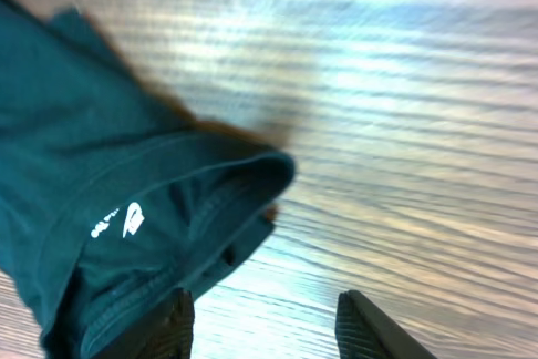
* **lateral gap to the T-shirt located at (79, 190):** 0.11 m left
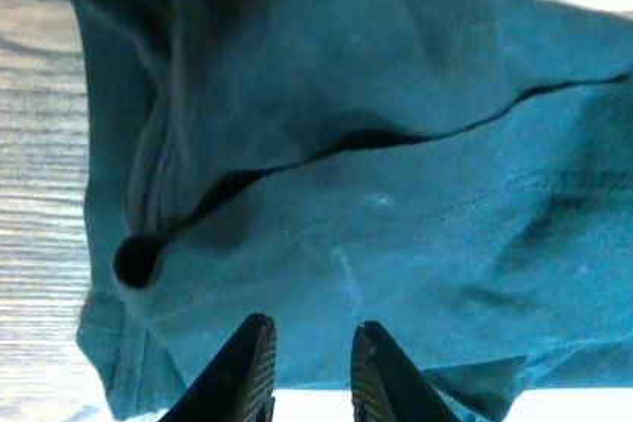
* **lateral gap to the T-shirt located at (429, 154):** 0.03 m right
